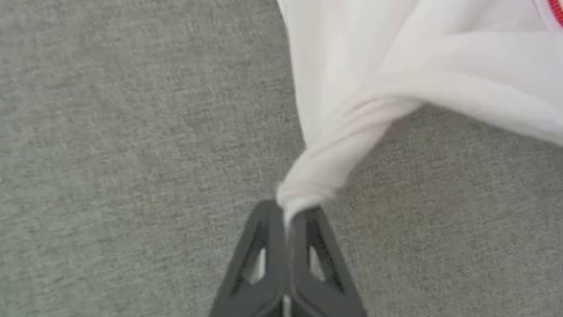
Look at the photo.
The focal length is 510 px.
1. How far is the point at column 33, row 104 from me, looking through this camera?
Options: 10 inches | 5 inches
5 inches
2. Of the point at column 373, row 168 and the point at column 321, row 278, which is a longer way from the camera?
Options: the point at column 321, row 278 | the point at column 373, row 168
the point at column 373, row 168
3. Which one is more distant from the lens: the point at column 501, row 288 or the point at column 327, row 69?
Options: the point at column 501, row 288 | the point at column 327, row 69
the point at column 501, row 288
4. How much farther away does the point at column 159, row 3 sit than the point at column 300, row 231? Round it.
2 inches
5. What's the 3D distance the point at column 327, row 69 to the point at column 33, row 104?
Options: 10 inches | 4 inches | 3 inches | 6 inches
3 inches
